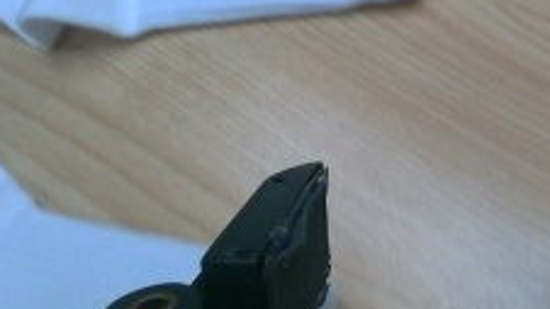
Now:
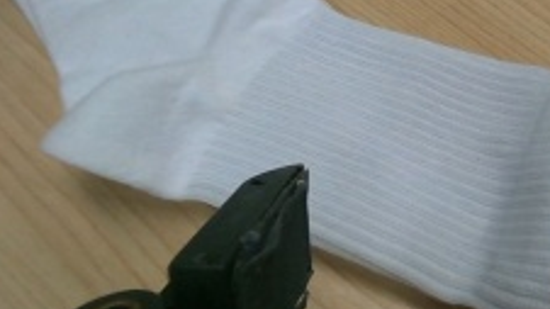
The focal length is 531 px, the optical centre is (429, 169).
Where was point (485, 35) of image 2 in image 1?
[333, 54]
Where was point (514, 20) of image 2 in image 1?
[362, 35]
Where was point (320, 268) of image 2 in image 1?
out of view
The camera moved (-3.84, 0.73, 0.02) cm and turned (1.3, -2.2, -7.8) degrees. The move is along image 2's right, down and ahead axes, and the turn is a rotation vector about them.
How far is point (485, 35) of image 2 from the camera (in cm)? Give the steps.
Same point in image 1: (333, 54)
Lens distortion: small
With the camera's turn undone = (333, 54) rotated by (-1.3, 2.2, 7.8) degrees = (370, 57)
Disparity in x = 370 − 485 = -115 px
Pixels from centre = 370 − 429 = -59 px
Depth = (focal length × move right − pixels from centre × move ahead) / disparity = (531 × (-3.84) − (-59) × 0.02) / (-115) = (-2039.04 − (-1.18)) / (-115) = -2037.86 / (-115) = 17.7 cm
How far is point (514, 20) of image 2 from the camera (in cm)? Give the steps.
Same point in image 1: (362, 35)
Lens distortion: small
With the camera's turn undone = (362, 35) rotated by (-1.3, 2.2, 7.8) degrees = (401, 42)
Disparity in x = 401 − 514 = -113 px
Pixels from centre = 401 − 429 = -28 px
Depth = (focal length × move right − pixels from centre × move ahead) / disparity = (531 × (-3.84) − (-28) × 0.02) / (-113) = (-2039.04 − (-0.56)) / (-113) = -2038.48 / (-113) = 18.0 cm
